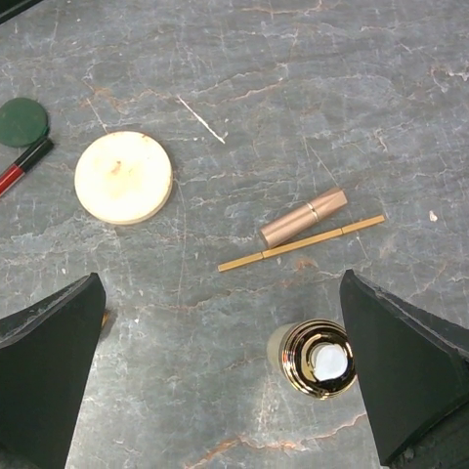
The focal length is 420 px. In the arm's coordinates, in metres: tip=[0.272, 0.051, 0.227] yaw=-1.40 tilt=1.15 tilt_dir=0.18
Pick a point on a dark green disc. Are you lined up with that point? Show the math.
Dark green disc: at (19, 126)
Spot straight below the gripper: (232, 321)
Gap right in the image ≈ -0.202 m
Gap up in the image ≈ 0.183 m
Image right, in the arm's axes = (cos(yaw), sin(yaw)) = (cos(-1.40), sin(-1.40)) = (0.170, -0.985)
Image up, in the arm's axes = (-sin(yaw), cos(yaw)) = (0.985, 0.170)
Move = gap right · image right + gap up · image up = -0.202 · (0.170, -0.985) + 0.183 · (0.985, 0.170) = (0.146, 0.230) m
New position = tip + move = (0.272, 0.051) + (0.146, 0.230) = (0.418, 0.281) m
Distance to move = √(0.146² + 0.230²) = 0.272 m
Lined up (within 0.02 m)? 0.272 ≥ 0.02, so no
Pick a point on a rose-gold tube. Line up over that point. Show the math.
Rose-gold tube: at (277, 232)
Spot straight below the gripper: (232, 321)
Gap right in the image ≈ 0.040 m
Gap up in the image ≈ 0.073 m
Image right, in the arm's axes = (cos(yaw), sin(yaw)) = (cos(-1.40), sin(-1.40)) = (0.170, -0.985)
Image up, in the arm's axes = (-sin(yaw), cos(yaw)) = (0.985, 0.170)
Move = gap right · image right + gap up · image up = 0.040 · (0.170, -0.985) + 0.073 · (0.985, 0.170) = (0.079, -0.027) m
New position = tip + move = (0.272, 0.051) + (0.079, -0.027) = (0.351, 0.024) m
Distance to move = √(0.079² + (-0.027)²) = 0.083 m
Lined up before moving (within 0.02 m)? 0.083 ≥ 0.02, so no
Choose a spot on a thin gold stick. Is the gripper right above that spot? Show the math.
Thin gold stick: at (369, 222)
Spot straight below the gripper: (232, 321)
Gap right in the image ≈ 0.122 m
Gap up in the image ≈ 0.085 m
Image right, in the arm's axes = (cos(yaw), sin(yaw)) = (cos(-1.40), sin(-1.40)) = (0.170, -0.985)
Image up, in the arm's axes = (-sin(yaw), cos(yaw)) = (0.985, 0.170)
Move = gap right · image right + gap up · image up = 0.122 · (0.170, -0.985) + 0.085 · (0.985, 0.170) = (0.104, -0.106) m
New position = tip + move = (0.272, 0.051) + (0.104, -0.106) = (0.376, -0.055) m
Distance to move = √(0.104² + (-0.106)²) = 0.148 m
Lined up (within 0.02 m)? 0.148 ≥ 0.02, so no
